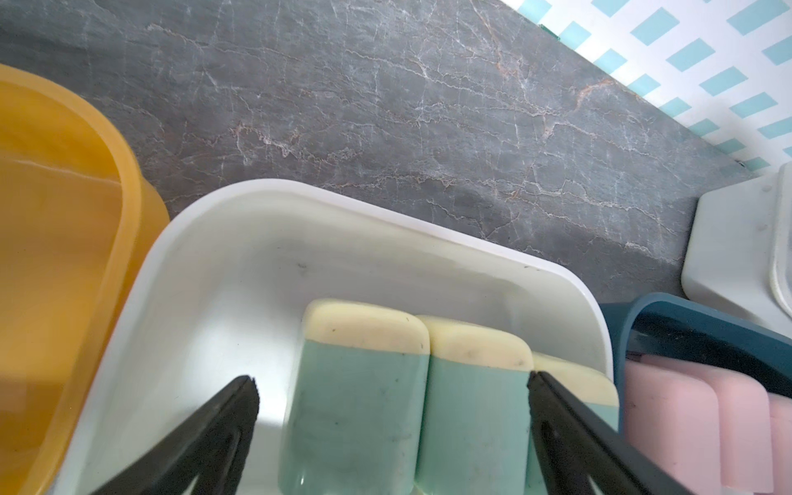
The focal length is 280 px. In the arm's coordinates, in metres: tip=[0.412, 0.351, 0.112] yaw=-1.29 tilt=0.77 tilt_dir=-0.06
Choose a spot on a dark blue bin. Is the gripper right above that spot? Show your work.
Dark blue bin: at (685, 317)
Spot straight below the gripper: (381, 388)
Error right in the image ≈ 0.256 m
Error up in the image ≈ 0.026 m
Image right, in the arm's axes = (cos(yaw), sin(yaw)) = (cos(-1.29), sin(-1.29)) = (0.277, -0.961)
Image up, in the arm's axes = (-sin(yaw), cos(yaw)) = (0.961, 0.277)
Move = error right × image right + error up × image up = 0.256 × (0.277, -0.961) + 0.026 × (0.961, 0.277) = (0.096, -0.239) m
New position = tip + move = (0.412, 0.351) + (0.096, -0.239) = (0.508, 0.112) m
Length of the move = √(0.096² + (-0.239)²) = 0.258 m
Lined up (within 0.02 m)? 0.258 ≥ 0.02, so no
